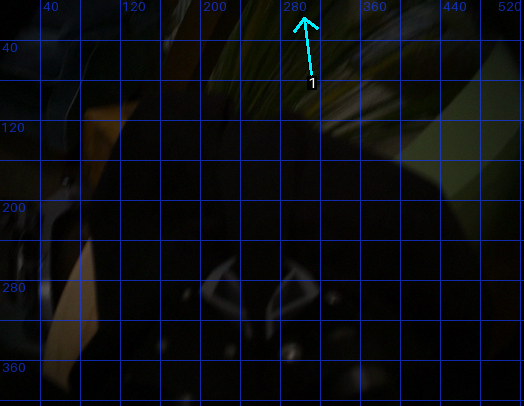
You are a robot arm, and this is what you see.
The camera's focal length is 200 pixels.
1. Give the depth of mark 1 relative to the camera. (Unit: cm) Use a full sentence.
In camera coordinates, mark 1 has a depth of 31.8 centimeters.
